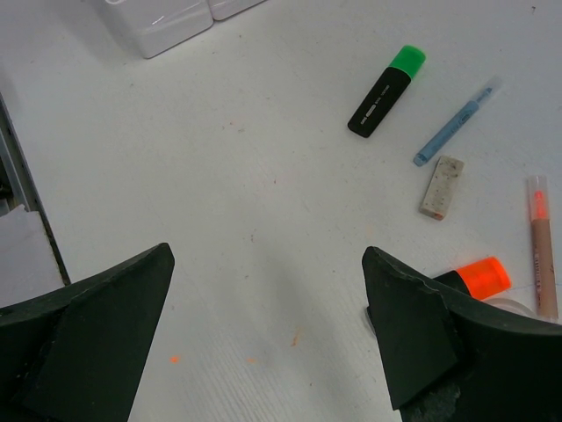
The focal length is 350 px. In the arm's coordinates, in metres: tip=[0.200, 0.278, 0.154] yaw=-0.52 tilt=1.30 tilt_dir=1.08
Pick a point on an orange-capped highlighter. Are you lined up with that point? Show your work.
Orange-capped highlighter: pixel (483, 279)
Going straight down, the gripper lands at: (291, 305)
Gap right in the image ≈ 0.143 m
Gap up in the image ≈ 0.014 m
Image right, in the arm's axes = (cos(yaw), sin(yaw)) = (cos(-0.52), sin(-0.52)) = (0.868, -0.497)
Image up, in the arm's axes = (-sin(yaw), cos(yaw)) = (0.497, 0.868)
Move = gap right × image right + gap up × image up = 0.143 × (0.868, -0.497) + 0.014 × (0.497, 0.868) = (0.131, -0.059) m
Goal = tip + move = (0.200, 0.278) + (0.131, -0.059) = (0.331, 0.219) m
Length of the move = √(0.131² + (-0.059)²) = 0.144 m
Lined up (within 0.02 m)? 0.144 ≥ 0.02, so no
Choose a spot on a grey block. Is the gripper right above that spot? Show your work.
Grey block: pixel (442, 188)
Going straight down, the gripper lands at: (291, 305)
Gap right in the image ≈ 0.127 m
Gap up in the image ≈ 0.091 m
Image right, in the arm's axes = (cos(yaw), sin(yaw)) = (cos(-0.52), sin(-0.52)) = (0.868, -0.497)
Image up, in the arm's axes = (-sin(yaw), cos(yaw)) = (0.497, 0.868)
Move = gap right × image right + gap up × image up = 0.127 × (0.868, -0.497) + 0.091 × (0.497, 0.868) = (0.155, 0.016) m
Goal = tip + move = (0.200, 0.278) + (0.155, 0.016) = (0.355, 0.294) m
Length of the move = √(0.155² + 0.016²) = 0.156 m
Lined up (within 0.02 m)? 0.156 ≥ 0.02, so no
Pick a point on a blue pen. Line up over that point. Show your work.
Blue pen: pixel (477, 101)
Going straight down, the gripper lands at: (291, 305)
Gap right in the image ≈ 0.175 m
Gap up in the image ≈ 0.180 m
Image right, in the arm's axes = (cos(yaw), sin(yaw)) = (cos(-0.52), sin(-0.52)) = (0.868, -0.497)
Image up, in the arm's axes = (-sin(yaw), cos(yaw)) = (0.497, 0.868)
Move = gap right × image right + gap up × image up = 0.175 × (0.868, -0.497) + 0.180 × (0.497, 0.868) = (0.241, 0.069) m
Goal = tip + move = (0.200, 0.278) + (0.241, 0.069) = (0.441, 0.347) m
Length of the move = √(0.241² + 0.069²) = 0.251 m
Lined up to begin with (within 0.02 m)? 0.251 ≥ 0.02, so no
